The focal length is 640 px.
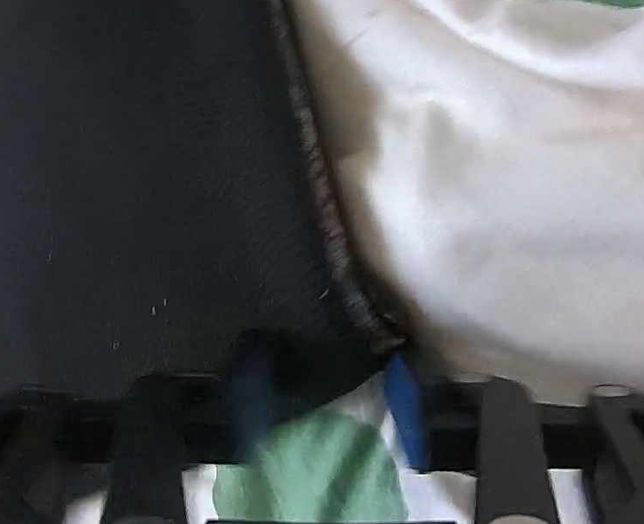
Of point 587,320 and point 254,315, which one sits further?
point 254,315

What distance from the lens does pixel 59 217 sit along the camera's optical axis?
21.6cm

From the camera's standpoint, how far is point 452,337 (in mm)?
154

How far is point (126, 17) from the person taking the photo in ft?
0.670

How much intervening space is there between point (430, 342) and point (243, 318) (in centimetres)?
4.7

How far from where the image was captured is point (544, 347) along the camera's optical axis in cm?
13.9

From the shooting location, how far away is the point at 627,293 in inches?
4.93

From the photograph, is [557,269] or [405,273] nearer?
[557,269]

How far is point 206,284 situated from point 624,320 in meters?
0.107

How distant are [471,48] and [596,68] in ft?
0.130

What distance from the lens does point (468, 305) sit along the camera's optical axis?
0.150m

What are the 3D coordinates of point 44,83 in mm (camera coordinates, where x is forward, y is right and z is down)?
(228, -109, -67)

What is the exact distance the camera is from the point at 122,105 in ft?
0.657

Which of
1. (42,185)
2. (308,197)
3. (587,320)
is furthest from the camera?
(42,185)

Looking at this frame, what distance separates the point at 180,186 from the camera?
0.182 m

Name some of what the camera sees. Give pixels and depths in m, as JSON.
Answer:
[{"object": "black garment", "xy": [119, 161], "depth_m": 0.199}]

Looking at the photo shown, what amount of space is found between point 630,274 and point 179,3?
155 mm

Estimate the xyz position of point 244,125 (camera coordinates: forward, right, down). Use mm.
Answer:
(168, -21, -36)
